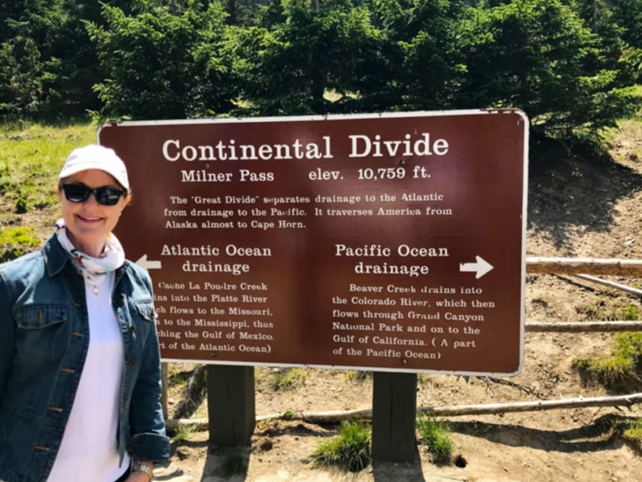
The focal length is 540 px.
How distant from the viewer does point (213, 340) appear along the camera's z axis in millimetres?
3421

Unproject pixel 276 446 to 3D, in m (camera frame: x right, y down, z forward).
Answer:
(-0.32, 1.48, 3.87)

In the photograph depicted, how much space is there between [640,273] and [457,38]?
817 centimetres

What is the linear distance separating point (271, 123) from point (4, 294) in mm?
1866

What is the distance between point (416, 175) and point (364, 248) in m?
0.51

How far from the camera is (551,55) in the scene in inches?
419

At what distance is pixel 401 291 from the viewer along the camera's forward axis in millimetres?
3106

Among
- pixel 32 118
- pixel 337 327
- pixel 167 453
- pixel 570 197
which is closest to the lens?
pixel 167 453

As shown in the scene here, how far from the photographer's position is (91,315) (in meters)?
1.82

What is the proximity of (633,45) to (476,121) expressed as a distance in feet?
94.2

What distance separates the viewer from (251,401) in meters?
3.85

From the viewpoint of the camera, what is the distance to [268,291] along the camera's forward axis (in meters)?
3.30

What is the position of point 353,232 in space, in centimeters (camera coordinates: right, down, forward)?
(19, -5, 312)

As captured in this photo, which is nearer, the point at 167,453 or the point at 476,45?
the point at 167,453

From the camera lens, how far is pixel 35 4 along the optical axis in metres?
28.1

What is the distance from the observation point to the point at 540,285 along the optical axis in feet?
24.8

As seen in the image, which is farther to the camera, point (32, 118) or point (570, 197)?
point (32, 118)

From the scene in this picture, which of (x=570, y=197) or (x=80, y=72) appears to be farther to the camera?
(x=80, y=72)

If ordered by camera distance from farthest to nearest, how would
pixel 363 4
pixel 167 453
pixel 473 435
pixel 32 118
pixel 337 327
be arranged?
pixel 32 118
pixel 363 4
pixel 473 435
pixel 337 327
pixel 167 453

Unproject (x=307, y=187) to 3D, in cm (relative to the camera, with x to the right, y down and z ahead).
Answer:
(-8, -31, 316)

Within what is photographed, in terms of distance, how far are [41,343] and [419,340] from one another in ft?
6.76

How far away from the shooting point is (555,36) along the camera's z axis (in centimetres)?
1045

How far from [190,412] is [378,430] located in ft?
6.93
